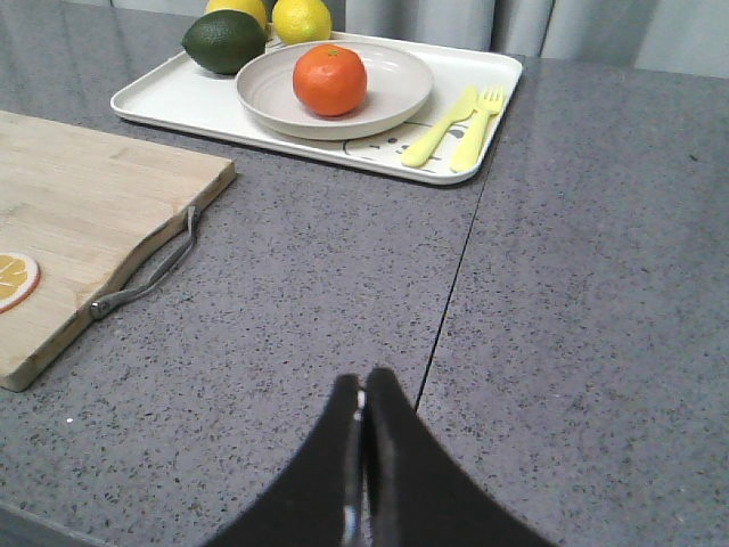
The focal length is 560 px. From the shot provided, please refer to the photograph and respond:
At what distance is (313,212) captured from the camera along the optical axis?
1.463 ft

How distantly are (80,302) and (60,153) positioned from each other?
198 millimetres

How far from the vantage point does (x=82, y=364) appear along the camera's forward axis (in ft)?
1.098

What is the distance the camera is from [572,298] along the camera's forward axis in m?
0.372

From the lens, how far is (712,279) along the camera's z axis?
0.384 m

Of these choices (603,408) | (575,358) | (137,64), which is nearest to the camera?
(603,408)

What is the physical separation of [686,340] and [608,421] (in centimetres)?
8.6

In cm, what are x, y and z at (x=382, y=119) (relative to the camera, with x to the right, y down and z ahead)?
(1.9, -12.7, 50.6)

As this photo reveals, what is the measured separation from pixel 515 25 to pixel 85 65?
510 mm

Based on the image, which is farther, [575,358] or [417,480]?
[575,358]

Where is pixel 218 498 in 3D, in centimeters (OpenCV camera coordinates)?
(-6.9, 11.5, 27.2)

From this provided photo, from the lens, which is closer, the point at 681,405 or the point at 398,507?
the point at 398,507

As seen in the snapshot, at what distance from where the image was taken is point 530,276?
0.388 meters

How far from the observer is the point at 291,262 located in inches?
15.79

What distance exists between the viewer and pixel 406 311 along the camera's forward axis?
0.363 meters

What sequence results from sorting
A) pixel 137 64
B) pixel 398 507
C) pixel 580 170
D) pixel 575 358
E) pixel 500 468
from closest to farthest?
pixel 398 507 → pixel 500 468 → pixel 575 358 → pixel 580 170 → pixel 137 64

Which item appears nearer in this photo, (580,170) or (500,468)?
(500,468)

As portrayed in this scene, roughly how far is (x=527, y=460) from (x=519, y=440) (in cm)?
1.2

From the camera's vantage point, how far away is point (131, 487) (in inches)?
10.93

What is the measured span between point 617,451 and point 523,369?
0.063 metres

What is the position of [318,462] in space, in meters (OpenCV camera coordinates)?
(-0.006, 0.029, 0.080)

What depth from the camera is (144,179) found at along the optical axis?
0.455m

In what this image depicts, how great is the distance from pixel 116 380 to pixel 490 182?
32.1cm
